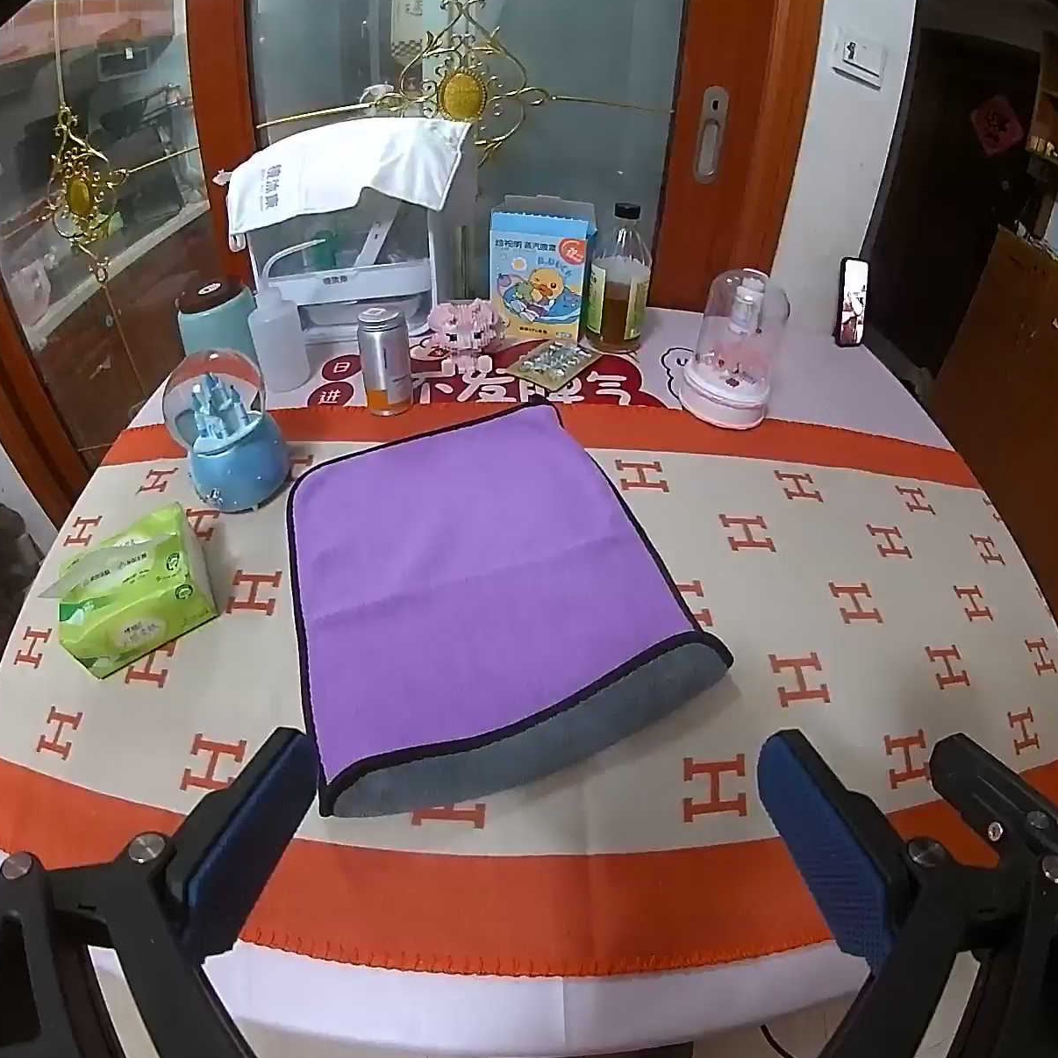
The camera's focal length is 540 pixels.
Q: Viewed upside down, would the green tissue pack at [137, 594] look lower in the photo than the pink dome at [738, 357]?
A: no
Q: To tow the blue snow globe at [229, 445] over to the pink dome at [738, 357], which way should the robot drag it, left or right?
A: right
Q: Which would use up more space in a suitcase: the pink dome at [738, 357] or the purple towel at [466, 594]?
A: the purple towel
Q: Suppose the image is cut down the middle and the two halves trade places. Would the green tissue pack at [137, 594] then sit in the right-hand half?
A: yes
